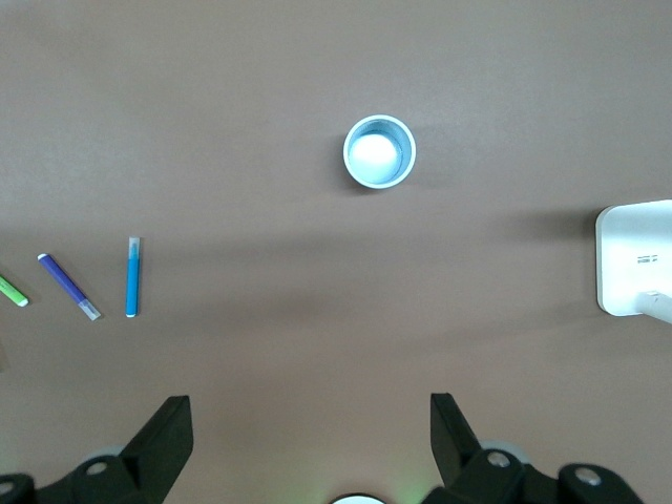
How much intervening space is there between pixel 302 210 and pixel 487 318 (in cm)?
33.5

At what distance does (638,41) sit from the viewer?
55.7 cm

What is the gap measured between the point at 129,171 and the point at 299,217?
0.272m

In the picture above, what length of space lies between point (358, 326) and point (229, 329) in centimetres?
21.0

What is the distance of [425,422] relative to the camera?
67.7 centimetres

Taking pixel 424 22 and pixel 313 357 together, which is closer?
pixel 424 22

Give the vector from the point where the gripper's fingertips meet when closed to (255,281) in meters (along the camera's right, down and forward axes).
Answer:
(-0.120, -0.015, 0.481)

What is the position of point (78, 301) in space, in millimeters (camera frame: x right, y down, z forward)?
(-420, 78, 650)

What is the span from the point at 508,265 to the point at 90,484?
617 mm

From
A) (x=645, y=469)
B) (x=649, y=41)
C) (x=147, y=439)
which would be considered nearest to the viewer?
(x=147, y=439)

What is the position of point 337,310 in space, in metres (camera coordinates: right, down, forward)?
(-0.001, 0.090, 0.647)

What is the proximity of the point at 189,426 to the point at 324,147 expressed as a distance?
0.506 meters

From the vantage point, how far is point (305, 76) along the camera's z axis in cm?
58.5

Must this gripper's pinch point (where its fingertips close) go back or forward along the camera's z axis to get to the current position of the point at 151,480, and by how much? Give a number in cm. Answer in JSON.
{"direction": "back", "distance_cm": 4.6}

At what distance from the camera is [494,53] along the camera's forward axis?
569mm

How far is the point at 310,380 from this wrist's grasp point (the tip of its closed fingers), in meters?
0.531

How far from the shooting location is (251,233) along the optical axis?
0.630 meters

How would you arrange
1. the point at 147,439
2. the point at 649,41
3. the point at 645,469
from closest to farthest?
the point at 147,439 → the point at 649,41 → the point at 645,469

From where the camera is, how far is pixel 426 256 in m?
0.625

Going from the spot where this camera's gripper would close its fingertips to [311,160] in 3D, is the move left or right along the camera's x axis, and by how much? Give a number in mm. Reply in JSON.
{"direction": "left", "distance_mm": 30}

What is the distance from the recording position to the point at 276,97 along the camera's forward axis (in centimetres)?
59.2

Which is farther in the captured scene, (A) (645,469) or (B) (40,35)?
(A) (645,469)

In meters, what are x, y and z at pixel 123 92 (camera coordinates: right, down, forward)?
(-0.320, -0.240, 0.600)

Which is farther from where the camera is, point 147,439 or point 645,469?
point 645,469

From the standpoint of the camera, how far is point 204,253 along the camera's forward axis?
25.17 inches

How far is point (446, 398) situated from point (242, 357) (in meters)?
0.575

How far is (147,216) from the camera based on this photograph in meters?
0.633
